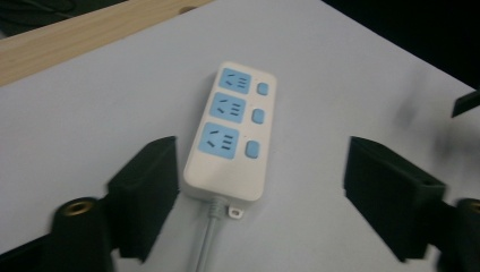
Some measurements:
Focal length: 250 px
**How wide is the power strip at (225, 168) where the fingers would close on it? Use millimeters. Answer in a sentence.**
The power strip at (225, 168) has a width of 70 millimetres.

